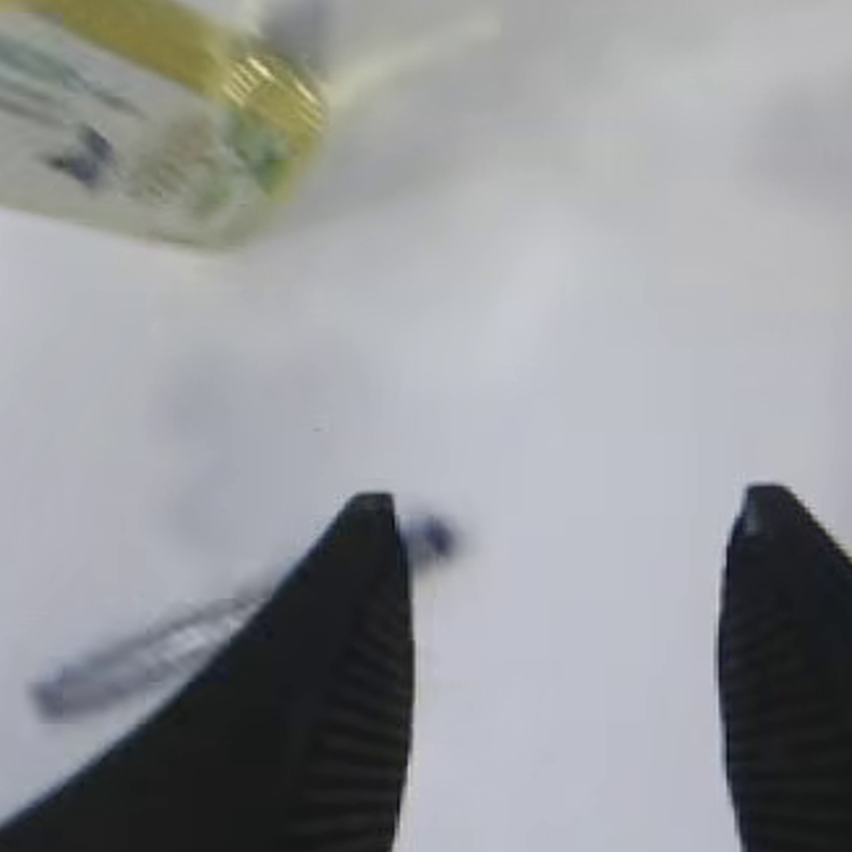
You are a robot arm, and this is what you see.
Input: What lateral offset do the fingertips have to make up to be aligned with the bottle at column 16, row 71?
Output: Approximately 11.1 cm left.
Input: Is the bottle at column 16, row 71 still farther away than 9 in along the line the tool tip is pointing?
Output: Nope.
